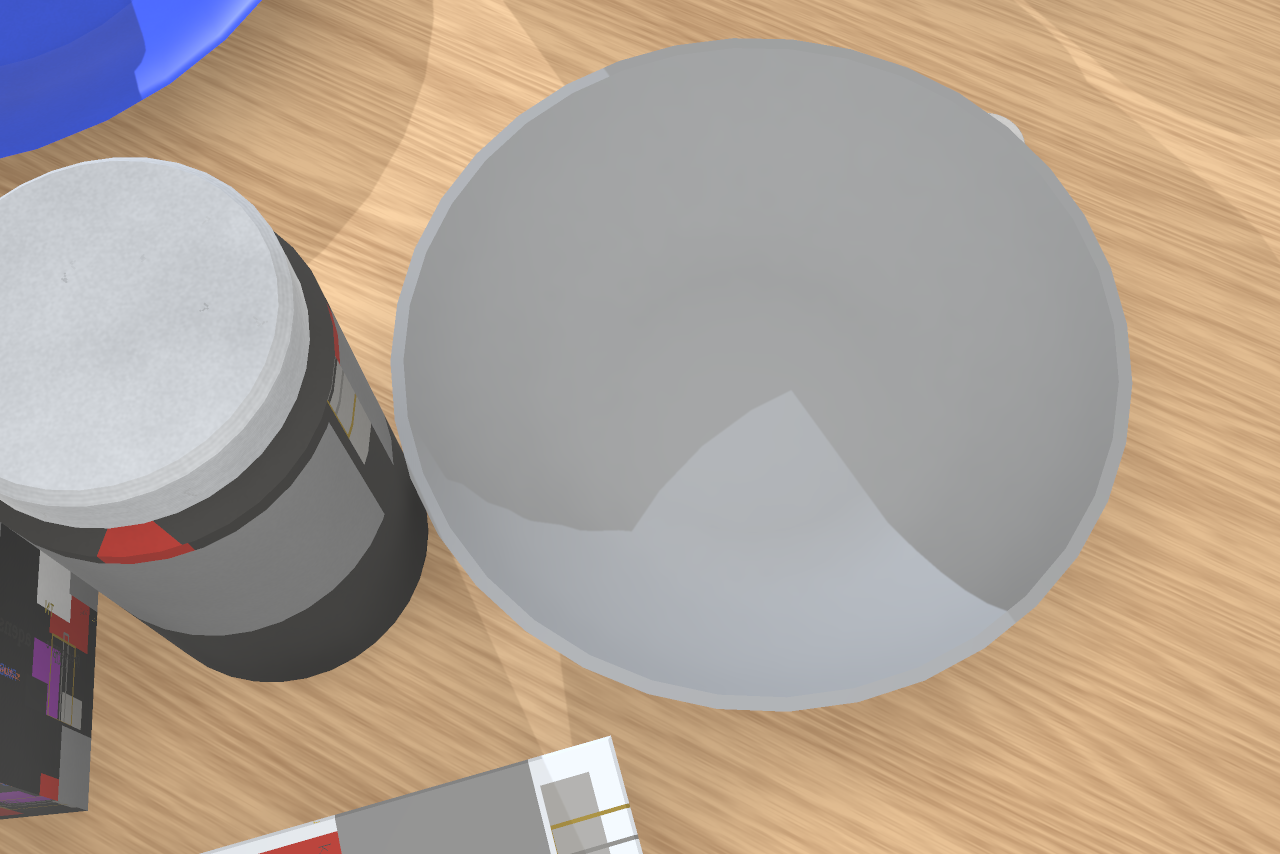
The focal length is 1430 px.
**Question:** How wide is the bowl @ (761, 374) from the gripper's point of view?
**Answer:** 17 cm

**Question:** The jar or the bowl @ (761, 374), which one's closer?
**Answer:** the jar

